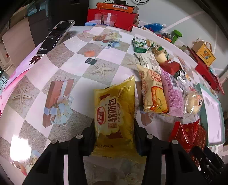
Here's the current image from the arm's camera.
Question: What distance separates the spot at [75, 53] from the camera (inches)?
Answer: 7.8 inches

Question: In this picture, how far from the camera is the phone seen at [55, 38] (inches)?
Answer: 7.4 inches

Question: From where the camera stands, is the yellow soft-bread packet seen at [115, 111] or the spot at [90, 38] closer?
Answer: the yellow soft-bread packet seen at [115, 111]

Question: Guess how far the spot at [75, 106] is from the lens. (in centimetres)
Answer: 13.3 centimetres

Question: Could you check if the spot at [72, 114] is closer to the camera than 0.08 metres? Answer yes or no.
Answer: no

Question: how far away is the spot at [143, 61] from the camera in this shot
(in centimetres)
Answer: 20.0 centimetres

